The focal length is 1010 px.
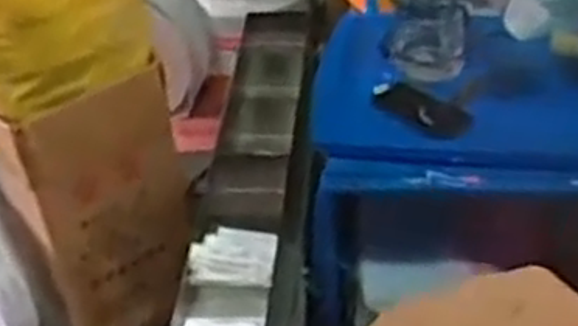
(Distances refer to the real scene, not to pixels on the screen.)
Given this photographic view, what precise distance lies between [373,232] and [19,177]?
1.849ft

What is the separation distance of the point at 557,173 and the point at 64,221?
750mm

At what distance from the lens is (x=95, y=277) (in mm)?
1639

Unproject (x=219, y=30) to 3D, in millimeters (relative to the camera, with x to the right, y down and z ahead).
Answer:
(-157, -302, 2271)

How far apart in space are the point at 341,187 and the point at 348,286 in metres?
0.205

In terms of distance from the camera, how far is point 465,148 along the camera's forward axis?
1567 mm

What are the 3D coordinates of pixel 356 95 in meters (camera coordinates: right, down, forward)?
(0.110, -0.111, 1.661)

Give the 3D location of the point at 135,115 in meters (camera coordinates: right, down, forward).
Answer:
(-0.235, -0.073, 1.533)

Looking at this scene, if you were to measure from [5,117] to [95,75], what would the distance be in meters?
0.149

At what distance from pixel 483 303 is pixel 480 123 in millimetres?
1446

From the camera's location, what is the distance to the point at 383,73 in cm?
171.0

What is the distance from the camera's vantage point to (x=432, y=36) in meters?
1.710

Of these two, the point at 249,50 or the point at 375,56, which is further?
the point at 249,50

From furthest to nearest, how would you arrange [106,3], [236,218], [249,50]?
[249,50]
[236,218]
[106,3]

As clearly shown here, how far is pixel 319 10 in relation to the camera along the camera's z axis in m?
2.418

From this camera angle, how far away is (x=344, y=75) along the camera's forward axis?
1.686 m

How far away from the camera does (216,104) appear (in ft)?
7.867

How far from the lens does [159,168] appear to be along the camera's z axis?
5.388ft

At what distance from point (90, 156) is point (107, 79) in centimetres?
12.9

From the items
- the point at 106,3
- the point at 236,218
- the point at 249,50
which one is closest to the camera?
the point at 106,3

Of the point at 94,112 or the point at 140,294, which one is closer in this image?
the point at 94,112

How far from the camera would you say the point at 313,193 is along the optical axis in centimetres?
155.8

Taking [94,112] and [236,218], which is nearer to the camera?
[94,112]
